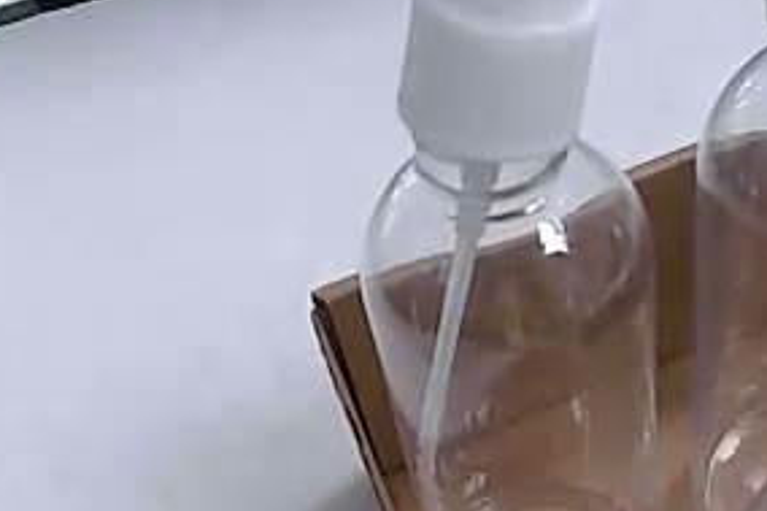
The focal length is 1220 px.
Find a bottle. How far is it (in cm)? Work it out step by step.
Position in the image: (509, 266)
Opposite edges: (382, 199), (636, 193)
Span in pixels = √((636 - 382)² + (199 - 193)²) = 254 px
True span ≈ 3.4 cm
Depth = focal length × true span / span in pixels = 1220 × 3.4 / 254 = 16.3 cm
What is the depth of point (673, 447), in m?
0.249
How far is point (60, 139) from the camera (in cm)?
35.6
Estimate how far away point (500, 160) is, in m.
0.146
